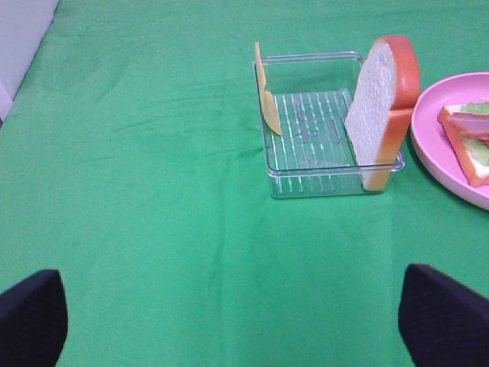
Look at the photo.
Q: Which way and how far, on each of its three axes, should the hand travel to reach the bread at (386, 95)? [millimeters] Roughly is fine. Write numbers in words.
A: one hundred forty millimetres to the right, fourteen millimetres up, two hundred seventy-four millimetres forward
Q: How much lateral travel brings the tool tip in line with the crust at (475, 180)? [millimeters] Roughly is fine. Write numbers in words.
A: two hundred fifty-three millimetres to the right
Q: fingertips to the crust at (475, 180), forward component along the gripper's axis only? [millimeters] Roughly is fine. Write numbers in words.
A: three hundred three millimetres
